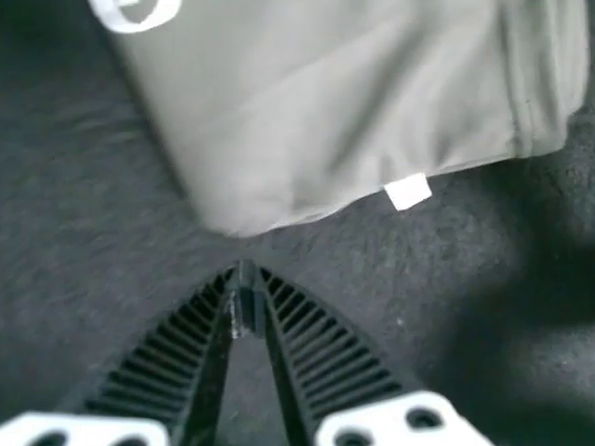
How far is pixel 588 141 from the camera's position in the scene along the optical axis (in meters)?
0.209

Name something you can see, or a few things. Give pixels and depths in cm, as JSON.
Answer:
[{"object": "small white tag", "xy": [406, 191], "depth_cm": 22.2}]

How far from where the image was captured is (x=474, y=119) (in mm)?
212

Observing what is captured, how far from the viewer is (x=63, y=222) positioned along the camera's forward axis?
0.781ft

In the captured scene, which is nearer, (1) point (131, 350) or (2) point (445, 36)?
(1) point (131, 350)

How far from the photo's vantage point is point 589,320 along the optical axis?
0.754 feet

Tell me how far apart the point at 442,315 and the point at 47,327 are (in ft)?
0.661

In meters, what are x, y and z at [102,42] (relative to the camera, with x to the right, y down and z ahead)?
(-0.090, -0.083, 0.217)

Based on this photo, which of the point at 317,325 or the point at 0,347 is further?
the point at 0,347

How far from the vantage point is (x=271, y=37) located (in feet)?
0.682

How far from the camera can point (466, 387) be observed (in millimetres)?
244

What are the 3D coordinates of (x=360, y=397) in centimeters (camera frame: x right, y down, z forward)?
(1.1, 3.1, 8.6)

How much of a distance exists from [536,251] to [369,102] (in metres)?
0.104

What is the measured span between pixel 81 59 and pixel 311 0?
0.359 feet

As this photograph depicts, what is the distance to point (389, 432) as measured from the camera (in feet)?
0.248

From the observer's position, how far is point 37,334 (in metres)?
0.252

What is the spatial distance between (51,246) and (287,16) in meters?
0.161
